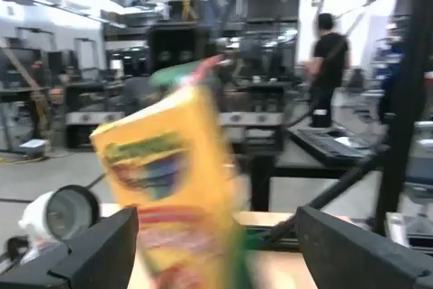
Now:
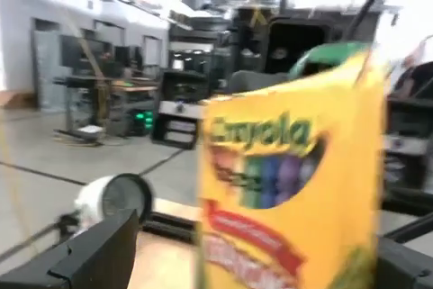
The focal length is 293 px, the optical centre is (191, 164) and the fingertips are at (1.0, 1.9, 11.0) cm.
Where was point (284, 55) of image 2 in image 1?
[169, 56]
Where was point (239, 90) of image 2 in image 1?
[130, 99]
